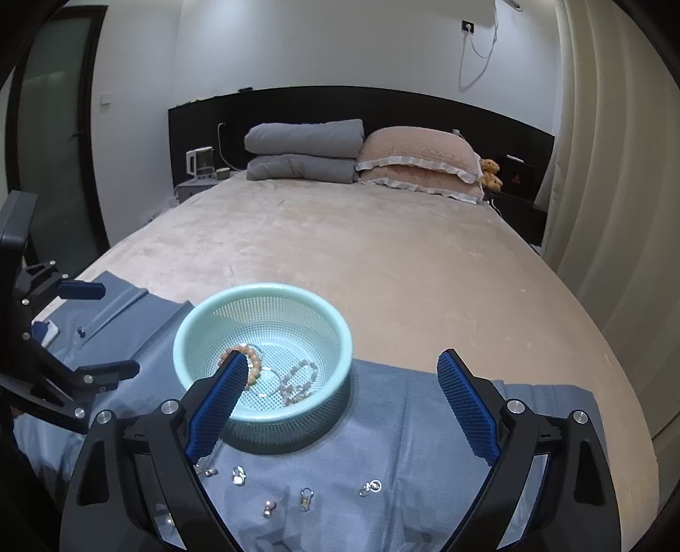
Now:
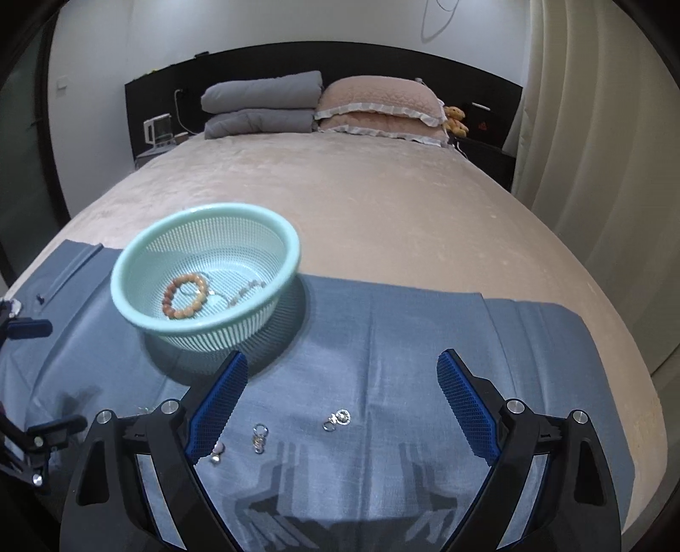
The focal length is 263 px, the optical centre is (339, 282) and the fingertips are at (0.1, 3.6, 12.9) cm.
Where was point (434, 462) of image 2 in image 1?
[443, 524]
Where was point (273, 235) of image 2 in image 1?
[326, 326]
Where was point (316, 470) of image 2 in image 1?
[350, 525]
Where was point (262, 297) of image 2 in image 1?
[321, 396]
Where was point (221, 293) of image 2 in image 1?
[273, 369]
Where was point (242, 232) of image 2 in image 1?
[295, 313]
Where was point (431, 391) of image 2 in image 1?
[449, 467]
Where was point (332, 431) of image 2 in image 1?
[365, 496]
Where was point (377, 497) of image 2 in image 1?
[396, 547]
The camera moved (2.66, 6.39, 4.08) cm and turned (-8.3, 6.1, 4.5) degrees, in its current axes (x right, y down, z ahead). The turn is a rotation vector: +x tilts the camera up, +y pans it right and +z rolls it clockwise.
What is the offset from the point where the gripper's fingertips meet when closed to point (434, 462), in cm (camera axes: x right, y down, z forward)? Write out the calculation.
Same point in image 1: (443, 524)
Lens distortion: too large to triangulate
Depth ≈ 17.1 cm
Right of the camera ≈ 7.9 cm
Down from the camera ≈ 15.0 cm
From the fingertips = (right, down, depth) - fingertips = (7.9, 15.0, 17.1) - (0.1, 3.6, 12.9) = (7.8, 11.4, 4.2) cm
If I closed now, would that point be between the fingertips? no
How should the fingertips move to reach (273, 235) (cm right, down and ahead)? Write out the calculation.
Same point in image 1: (326, 326)
Lens distortion: small
Without the rotation = (326, 326) rotated by (8.3, -6.1, -4.5) degrees = (300, 290)
Disparity in y = 290 - 235 = 55 px
Pixels from centre = 290 - 282 = 8 px
Depth = (focal length · move down - pixels from centre · move ahead) / disparity = (263 · 6.39 - 8 · 4.08) / 55 = (1680.57 - 32.64) / 55 = 1647.93 / 55 = 30.0 cm
Right of the camera ≈ -7.8 cm
Down from the camera ≈ -5.6 cm
From the fingertips = (right, down, depth) - fingertips = (-7.8, -5.6, 30.0) - (0.1, 3.6, 12.9) = (-7.9, -9.2, 17.1) cm
If I closed now, would that point be between the fingertips? no
